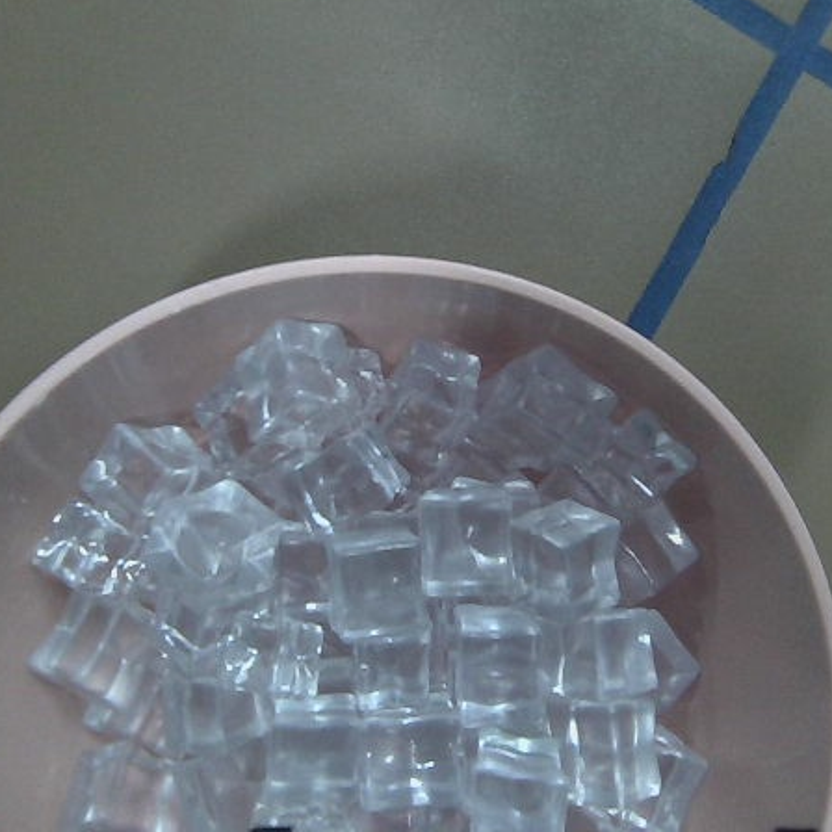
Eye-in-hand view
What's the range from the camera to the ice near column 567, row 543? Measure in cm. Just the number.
20.6
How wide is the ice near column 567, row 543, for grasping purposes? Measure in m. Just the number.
0.024
